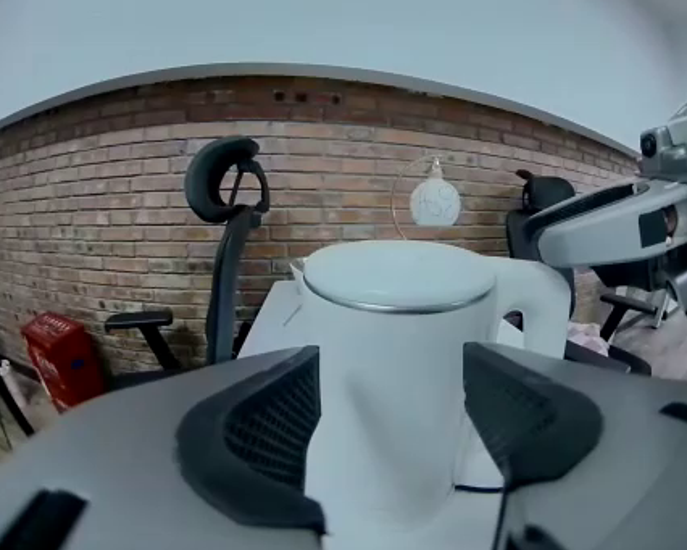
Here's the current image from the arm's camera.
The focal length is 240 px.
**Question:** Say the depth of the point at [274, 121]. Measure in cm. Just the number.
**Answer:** 69.2

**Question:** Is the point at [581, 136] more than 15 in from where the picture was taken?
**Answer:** Yes

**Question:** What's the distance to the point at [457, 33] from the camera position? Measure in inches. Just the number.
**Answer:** 19.3

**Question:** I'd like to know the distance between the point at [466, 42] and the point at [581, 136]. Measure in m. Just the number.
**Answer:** 0.886

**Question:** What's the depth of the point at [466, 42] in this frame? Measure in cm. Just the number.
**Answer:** 50.2

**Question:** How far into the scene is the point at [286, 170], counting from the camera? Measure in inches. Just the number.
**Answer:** 29.4

